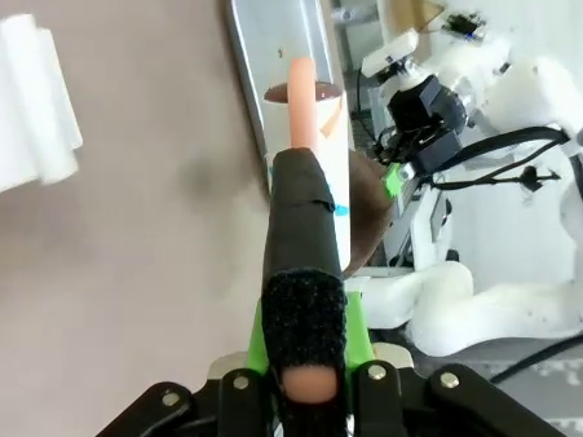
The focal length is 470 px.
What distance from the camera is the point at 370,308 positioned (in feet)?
3.19

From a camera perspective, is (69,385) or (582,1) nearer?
(69,385)

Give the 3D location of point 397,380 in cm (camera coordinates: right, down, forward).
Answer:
(2.5, 3.9, 10.4)

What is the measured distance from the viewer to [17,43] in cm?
23.7

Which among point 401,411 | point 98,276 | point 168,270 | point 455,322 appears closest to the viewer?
point 401,411

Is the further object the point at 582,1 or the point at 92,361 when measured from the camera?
the point at 582,1

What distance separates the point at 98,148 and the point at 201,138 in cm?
16.2

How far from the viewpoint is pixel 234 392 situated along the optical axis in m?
0.10

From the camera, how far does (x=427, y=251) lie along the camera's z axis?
8.010ft

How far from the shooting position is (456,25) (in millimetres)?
2030

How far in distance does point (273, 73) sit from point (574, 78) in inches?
138.56

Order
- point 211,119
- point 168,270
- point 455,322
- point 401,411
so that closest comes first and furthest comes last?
point 401,411, point 168,270, point 211,119, point 455,322

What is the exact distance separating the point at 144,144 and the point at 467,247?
4125 millimetres

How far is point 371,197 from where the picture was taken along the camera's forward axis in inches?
19.02

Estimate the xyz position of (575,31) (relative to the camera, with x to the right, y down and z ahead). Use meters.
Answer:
(2.274, -1.483, 3.044)

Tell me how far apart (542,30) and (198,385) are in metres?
3.80

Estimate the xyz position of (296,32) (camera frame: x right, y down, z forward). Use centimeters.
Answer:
(0.9, -33.6, 80.0)

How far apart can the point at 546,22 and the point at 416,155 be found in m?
3.59

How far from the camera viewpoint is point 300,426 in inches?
4.45

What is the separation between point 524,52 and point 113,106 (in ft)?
12.39

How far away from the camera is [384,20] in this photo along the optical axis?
184.6cm

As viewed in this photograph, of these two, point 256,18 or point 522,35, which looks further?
point 522,35

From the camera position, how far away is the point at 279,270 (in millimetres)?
108
